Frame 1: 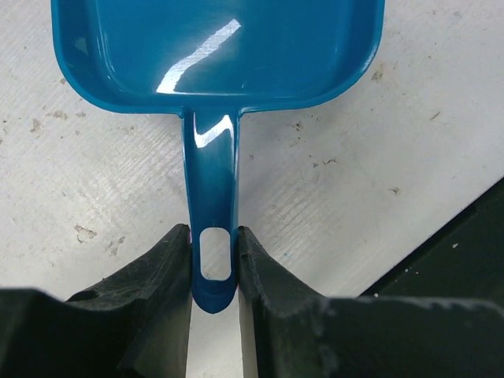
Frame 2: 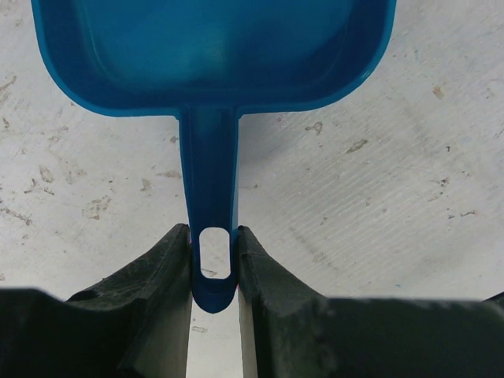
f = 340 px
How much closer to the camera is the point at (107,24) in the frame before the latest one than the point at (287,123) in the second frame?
3.8 cm
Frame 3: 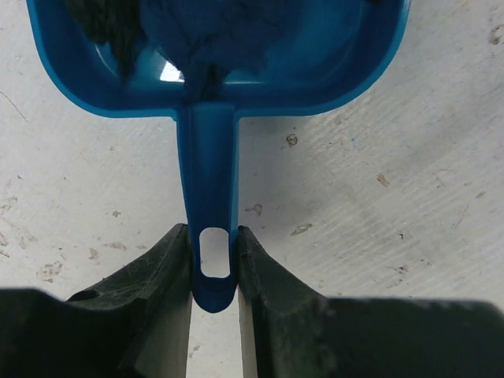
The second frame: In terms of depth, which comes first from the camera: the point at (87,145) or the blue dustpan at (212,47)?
The blue dustpan at (212,47)
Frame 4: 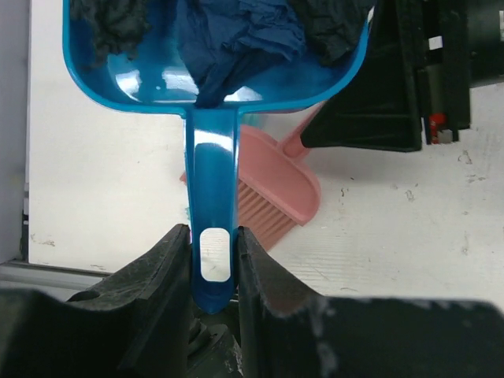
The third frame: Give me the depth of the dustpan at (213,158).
12.0 cm
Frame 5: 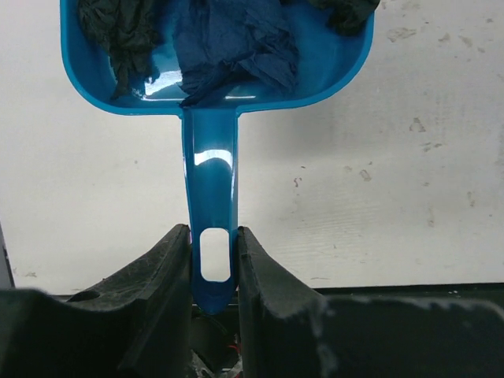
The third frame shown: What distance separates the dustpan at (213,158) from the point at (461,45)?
9.6 cm
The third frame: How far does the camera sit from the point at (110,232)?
17.4 cm
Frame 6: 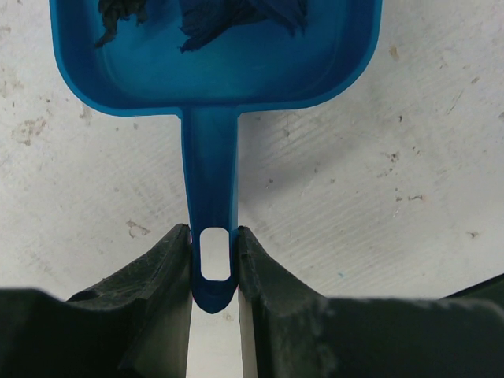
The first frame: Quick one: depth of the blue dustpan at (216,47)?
13.5 cm
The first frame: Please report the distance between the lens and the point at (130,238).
21.1 cm
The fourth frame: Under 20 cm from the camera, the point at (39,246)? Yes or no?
No
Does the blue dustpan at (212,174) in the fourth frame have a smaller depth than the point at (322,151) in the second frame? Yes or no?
Yes
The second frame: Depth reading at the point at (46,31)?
10.8 cm
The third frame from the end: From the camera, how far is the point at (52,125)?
38.8 cm
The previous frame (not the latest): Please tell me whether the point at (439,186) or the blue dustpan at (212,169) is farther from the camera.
The point at (439,186)
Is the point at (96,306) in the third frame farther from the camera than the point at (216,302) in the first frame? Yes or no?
No
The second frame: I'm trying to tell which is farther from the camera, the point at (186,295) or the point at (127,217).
The point at (127,217)
